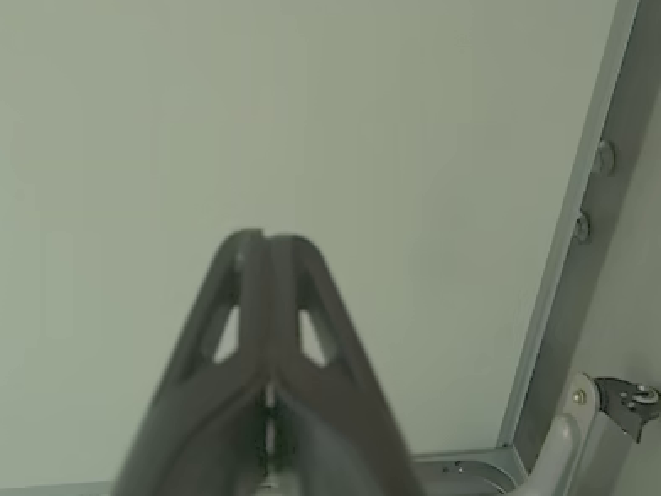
the spot at pixel (137,171) observed depth: 77.2 cm
the spot at pixel (98,289) observed depth: 83.2 cm
the spot at pixel (439,425) observed depth: 105.6 cm
